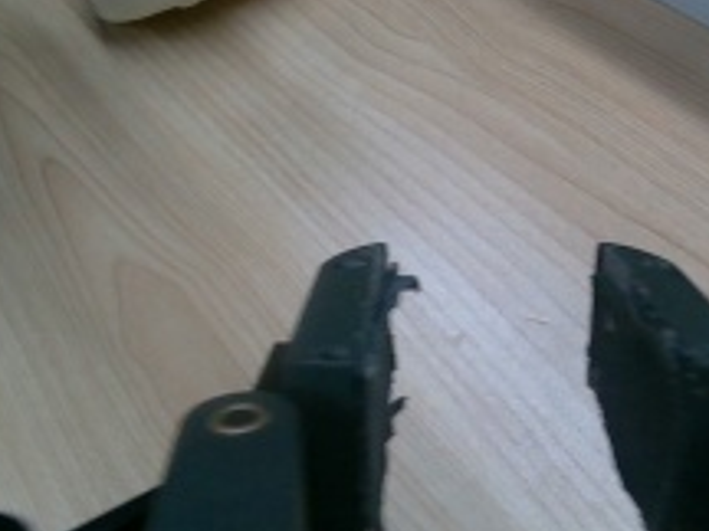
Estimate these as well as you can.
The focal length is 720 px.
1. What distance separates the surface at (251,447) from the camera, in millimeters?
68
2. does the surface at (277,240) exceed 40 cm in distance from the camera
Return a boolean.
false
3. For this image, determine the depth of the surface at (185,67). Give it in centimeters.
27.8
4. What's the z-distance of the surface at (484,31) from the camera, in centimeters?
25.8
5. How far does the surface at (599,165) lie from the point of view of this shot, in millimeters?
217
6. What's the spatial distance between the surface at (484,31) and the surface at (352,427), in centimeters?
21.5
